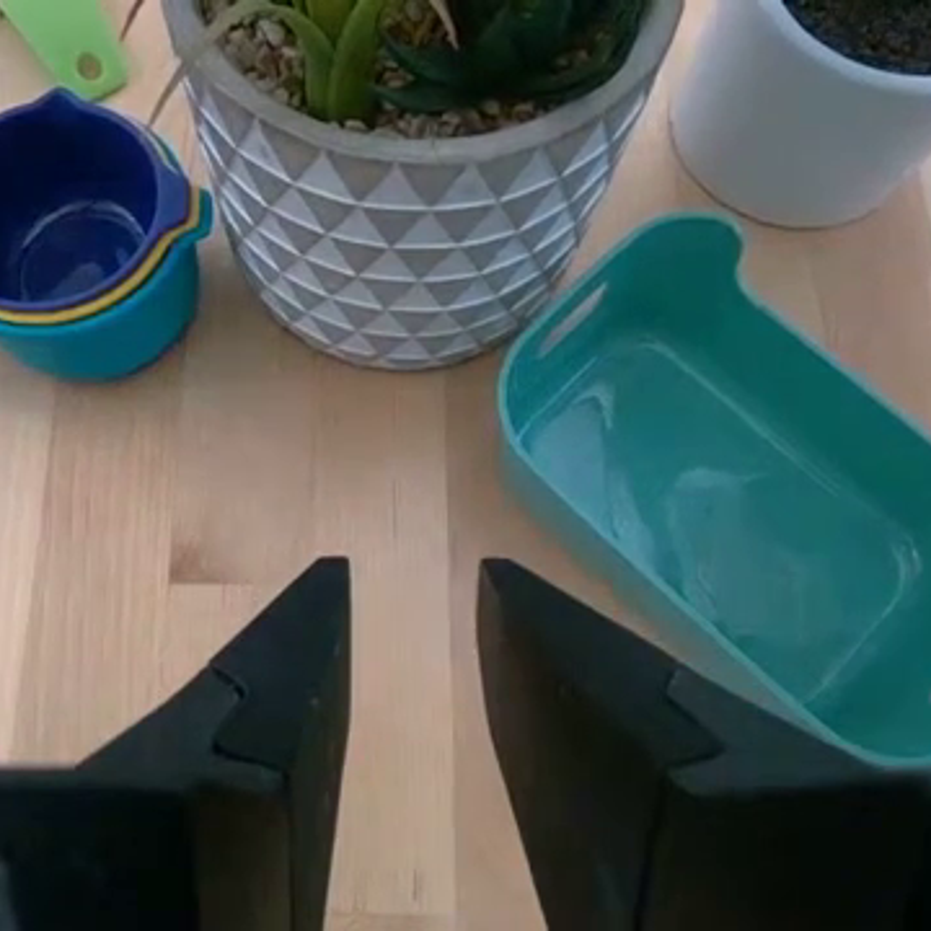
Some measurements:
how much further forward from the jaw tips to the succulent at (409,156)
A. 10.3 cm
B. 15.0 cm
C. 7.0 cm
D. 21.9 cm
A

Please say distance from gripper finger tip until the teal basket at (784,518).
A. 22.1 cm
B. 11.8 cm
A

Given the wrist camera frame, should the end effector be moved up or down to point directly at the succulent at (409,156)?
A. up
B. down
A

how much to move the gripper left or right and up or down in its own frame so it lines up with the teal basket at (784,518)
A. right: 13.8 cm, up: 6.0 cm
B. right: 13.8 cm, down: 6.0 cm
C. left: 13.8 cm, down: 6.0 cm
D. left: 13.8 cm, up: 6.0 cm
B

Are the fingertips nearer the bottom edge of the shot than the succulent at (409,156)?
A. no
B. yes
B

